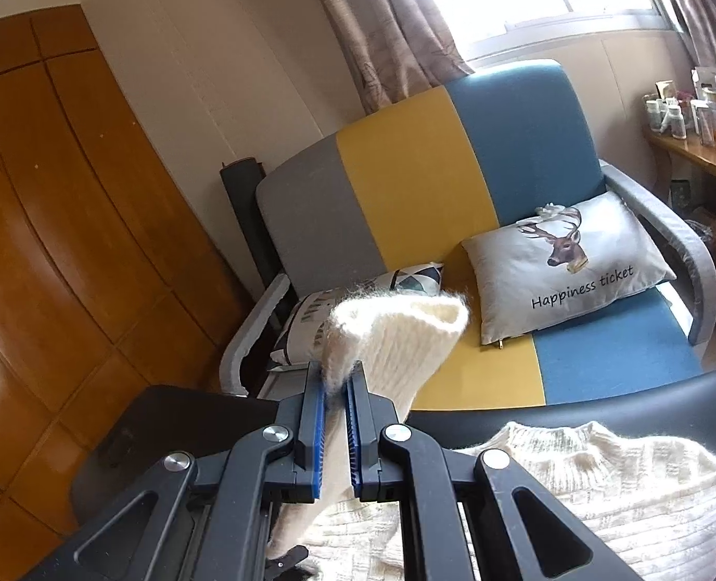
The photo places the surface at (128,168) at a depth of 1.143 metres.
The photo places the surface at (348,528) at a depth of 0.286 metres.
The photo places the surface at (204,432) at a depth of 0.594 metres.
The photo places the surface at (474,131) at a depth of 0.763 metres.
